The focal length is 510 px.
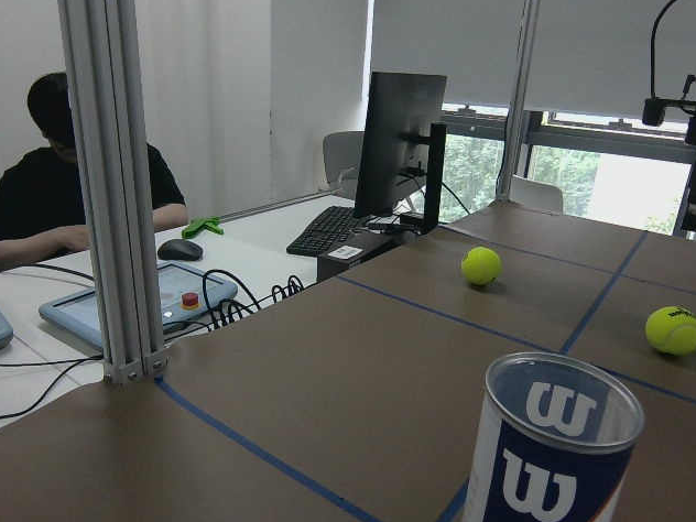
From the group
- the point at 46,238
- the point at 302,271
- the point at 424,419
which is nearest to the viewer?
the point at 424,419

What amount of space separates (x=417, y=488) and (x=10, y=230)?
151.3cm

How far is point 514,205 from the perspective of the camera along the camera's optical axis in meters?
1.474

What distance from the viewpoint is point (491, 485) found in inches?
10.25

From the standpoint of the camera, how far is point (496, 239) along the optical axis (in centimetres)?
117.0

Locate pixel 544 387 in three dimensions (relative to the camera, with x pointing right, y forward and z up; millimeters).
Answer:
(112, 292, -72)

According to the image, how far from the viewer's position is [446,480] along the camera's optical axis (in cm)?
48.1

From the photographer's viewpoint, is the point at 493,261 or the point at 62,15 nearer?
the point at 62,15

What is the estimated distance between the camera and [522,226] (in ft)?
4.222

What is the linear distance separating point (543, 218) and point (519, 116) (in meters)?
0.294

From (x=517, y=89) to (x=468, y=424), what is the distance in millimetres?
1112

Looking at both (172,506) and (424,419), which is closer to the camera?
(172,506)

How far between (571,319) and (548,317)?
1.32 inches

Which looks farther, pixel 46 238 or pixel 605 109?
pixel 605 109

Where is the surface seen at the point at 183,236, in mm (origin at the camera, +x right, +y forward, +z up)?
(-442, 1373, 67)

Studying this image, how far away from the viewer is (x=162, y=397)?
572 mm

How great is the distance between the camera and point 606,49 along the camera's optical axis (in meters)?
2.305

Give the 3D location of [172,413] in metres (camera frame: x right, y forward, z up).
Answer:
(-0.188, 0.548, -0.164)

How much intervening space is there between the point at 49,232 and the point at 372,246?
35.76 inches

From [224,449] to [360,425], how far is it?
14.3cm

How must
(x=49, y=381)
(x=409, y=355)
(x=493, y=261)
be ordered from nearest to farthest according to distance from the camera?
(x=409, y=355) → (x=49, y=381) → (x=493, y=261)

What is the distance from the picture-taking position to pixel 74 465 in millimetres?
473

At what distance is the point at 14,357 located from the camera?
2.670 feet
